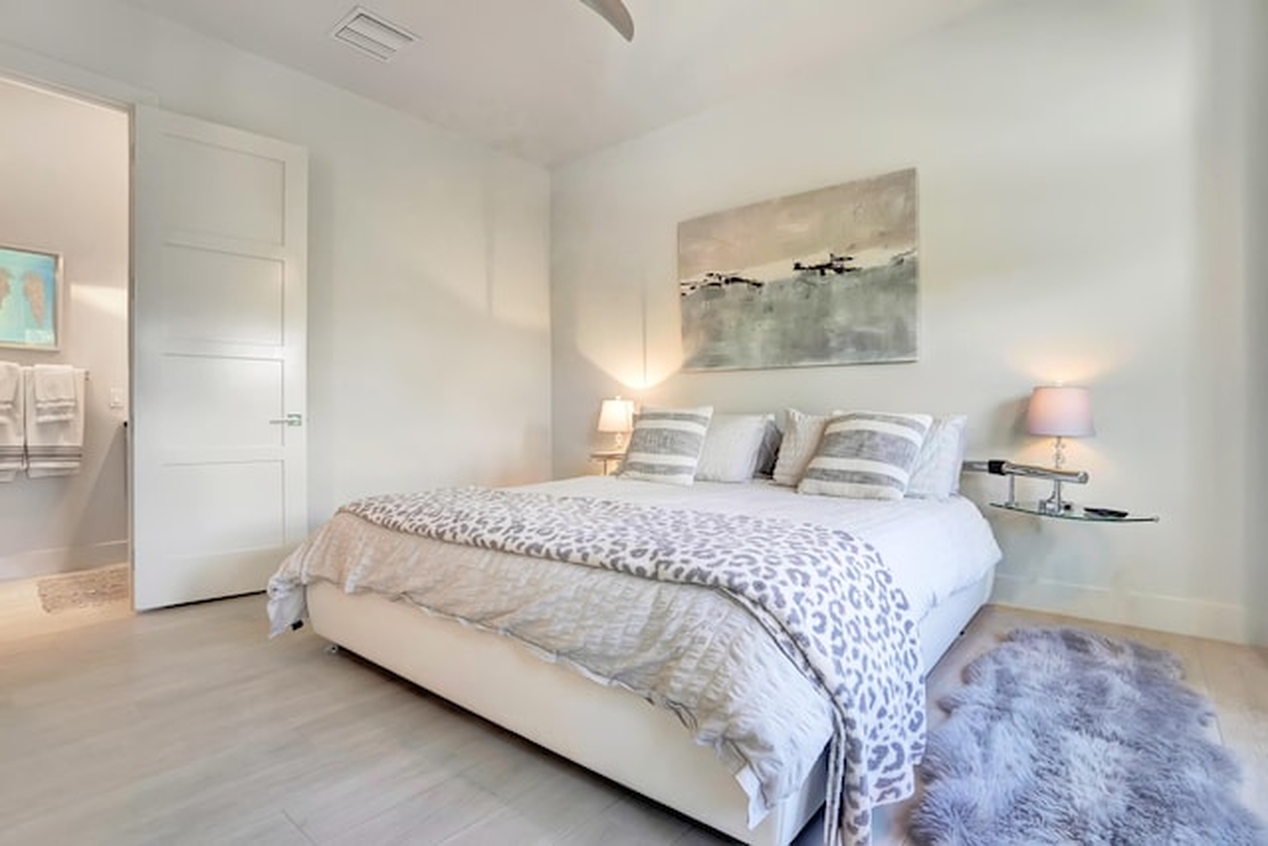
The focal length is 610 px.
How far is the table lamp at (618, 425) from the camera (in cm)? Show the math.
Endpoints: (625, 399), (614, 450)
True size ≈ 35.3 cm
Size in pixels = sqrt((625 - 614)^2 + (450 - 399)^2) = 52 px
Distance from the camera = focal length * true size / size in pixels = 610 * 35.3 / 52 = 414.1 cm
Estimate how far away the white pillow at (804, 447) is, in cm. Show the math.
Endpoints: (808, 413), (791, 487)
True size ≈ 38.4 cm
Size in pixels = sqrt((808 - 791)^2 + (487 - 413)^2) = 76 px
Distance from the camera = focal length * true size / size in pixels = 610 * 38.4 / 76 = 308.2 cm
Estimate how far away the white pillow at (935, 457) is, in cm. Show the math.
Endpoints: (944, 417), (930, 499)
True size ≈ 37.3 cm
Size in pixels = sqrt((944 - 930)^2 + (499 - 417)^2) = 83 px
Distance from the camera = focal length * true size / size in pixels = 610 * 37.3 / 83 = 274.1 cm
